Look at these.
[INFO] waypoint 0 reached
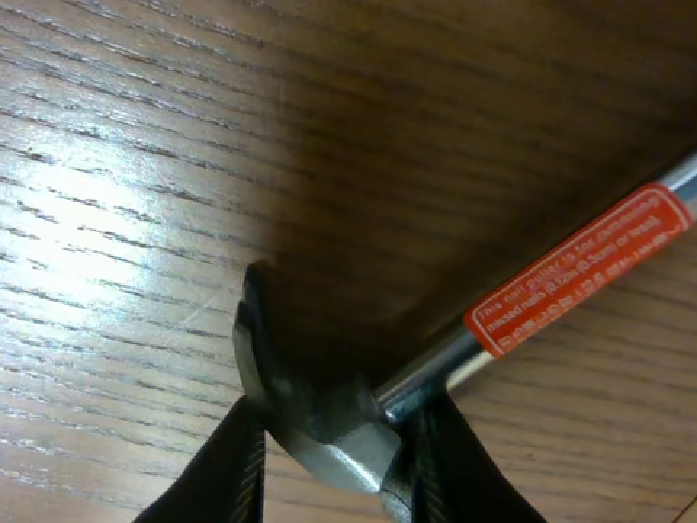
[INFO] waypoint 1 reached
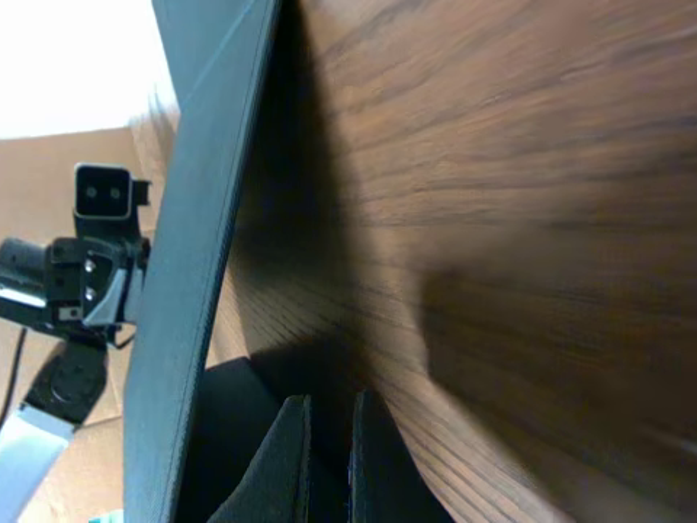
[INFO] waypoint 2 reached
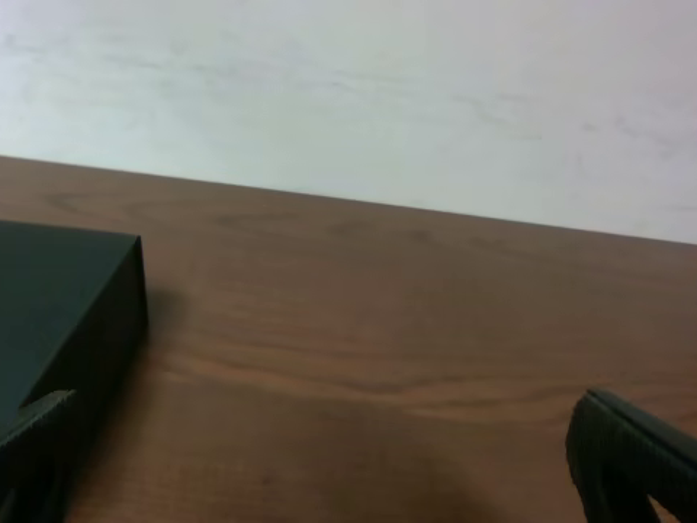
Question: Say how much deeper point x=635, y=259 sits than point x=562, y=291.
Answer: 89 mm

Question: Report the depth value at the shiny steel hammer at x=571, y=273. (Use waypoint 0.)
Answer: 80 mm

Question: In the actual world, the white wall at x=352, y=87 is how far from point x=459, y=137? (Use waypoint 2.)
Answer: 138 mm

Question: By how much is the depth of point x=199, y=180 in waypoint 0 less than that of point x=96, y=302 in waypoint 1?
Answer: 246 mm

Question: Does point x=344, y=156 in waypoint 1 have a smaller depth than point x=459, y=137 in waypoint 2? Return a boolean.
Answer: true

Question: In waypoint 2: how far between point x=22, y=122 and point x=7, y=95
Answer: 34 mm

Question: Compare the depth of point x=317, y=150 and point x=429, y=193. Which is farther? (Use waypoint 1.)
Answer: point x=317, y=150

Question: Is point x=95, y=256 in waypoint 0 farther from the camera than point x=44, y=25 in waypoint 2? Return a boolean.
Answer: false

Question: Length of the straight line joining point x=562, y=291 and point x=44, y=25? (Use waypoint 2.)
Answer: 631 mm

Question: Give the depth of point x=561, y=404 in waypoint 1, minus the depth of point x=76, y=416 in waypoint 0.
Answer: -31 mm

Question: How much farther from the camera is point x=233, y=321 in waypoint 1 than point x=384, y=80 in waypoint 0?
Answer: 258 mm

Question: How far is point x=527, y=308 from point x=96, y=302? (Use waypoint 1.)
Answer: 329 mm

